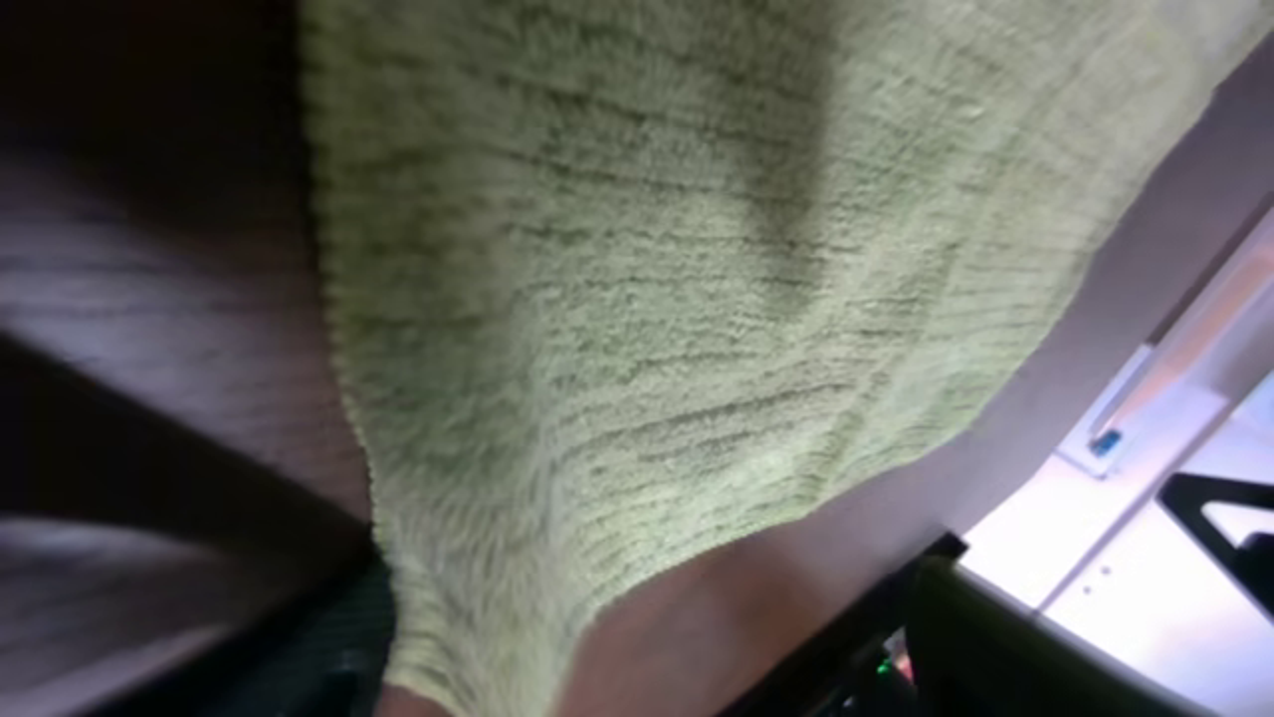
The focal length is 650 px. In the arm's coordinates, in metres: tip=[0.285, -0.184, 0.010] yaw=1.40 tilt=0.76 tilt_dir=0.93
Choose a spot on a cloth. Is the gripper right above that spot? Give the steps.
Cloth: pixel (713, 222)
Going straight down, the gripper lands at: (554, 495)
Error right in the picture ≈ 0.033 m
Error up in the picture ≈ 0.038 m
Picture right, in the arm's axes = (cos(yaw), sin(yaw)) = (cos(1.40), sin(1.40)) = (0.170, 0.985)
Picture up, in the arm's axes = (-sin(yaw), cos(yaw)) = (-0.985, 0.170)
Move = error right * picture right + error up * picture up = 0.033 * (0.170, 0.985) + 0.038 * (-0.985, 0.170) = (-0.032, 0.039) m
Target = tip + move = (0.285, -0.184) + (-0.032, 0.039) = (0.253, -0.145) m
Length of the move = sqrt((-0.032)^2 + 0.039^2) = 0.050 m
Lined up (within 0.02 m)? 0.050 >= 0.02, so no
